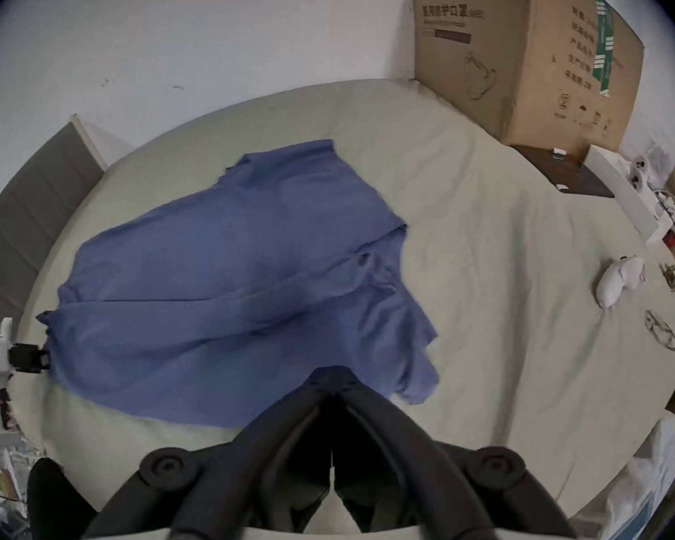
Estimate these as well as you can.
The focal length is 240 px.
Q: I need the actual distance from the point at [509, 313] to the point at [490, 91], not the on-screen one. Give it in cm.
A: about 50.1 centimeters
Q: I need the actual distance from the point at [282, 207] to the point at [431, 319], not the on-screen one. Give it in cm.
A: about 21.3 centimeters
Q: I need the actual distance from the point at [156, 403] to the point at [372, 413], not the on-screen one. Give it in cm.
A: about 24.5 centimeters
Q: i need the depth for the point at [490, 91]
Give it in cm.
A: about 35.9 centimeters
